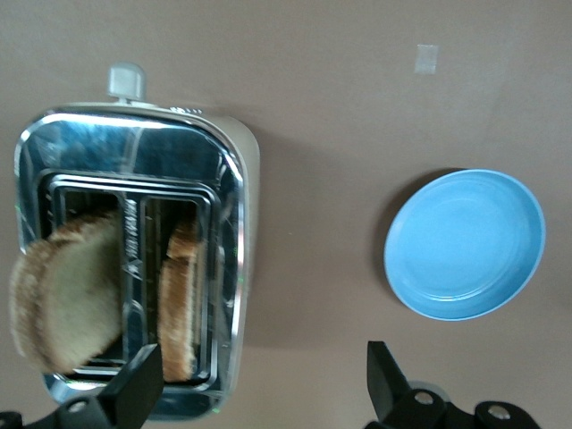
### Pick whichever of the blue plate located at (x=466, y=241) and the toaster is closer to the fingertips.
The toaster

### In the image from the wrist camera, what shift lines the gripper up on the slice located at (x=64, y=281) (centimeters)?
Left: 12.9 centimetres / up: 1.8 centimetres

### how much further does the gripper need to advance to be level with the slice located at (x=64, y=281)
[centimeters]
5.0 centimetres

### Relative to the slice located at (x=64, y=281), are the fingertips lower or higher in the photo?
Lower

